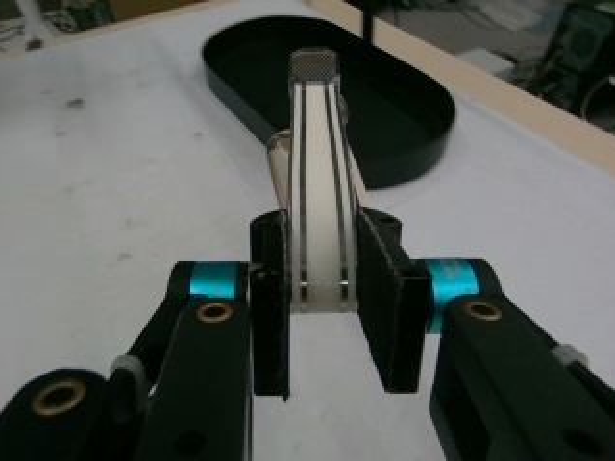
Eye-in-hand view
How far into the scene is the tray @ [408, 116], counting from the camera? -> 15.1 in from the camera.
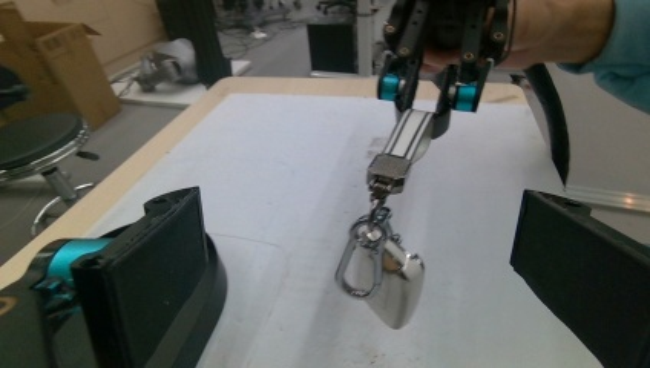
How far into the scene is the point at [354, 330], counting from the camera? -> 10.2 in from the camera.
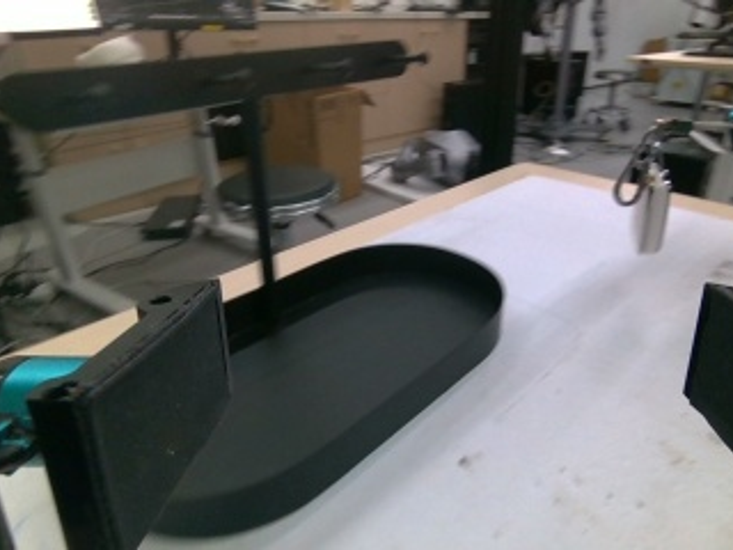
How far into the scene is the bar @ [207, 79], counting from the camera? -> 10.7 in from the camera.
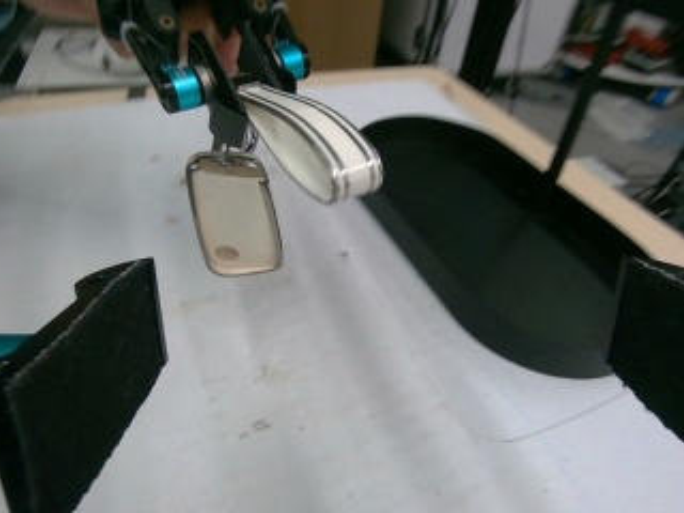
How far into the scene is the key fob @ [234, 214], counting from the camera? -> 8.7 in from the camera.
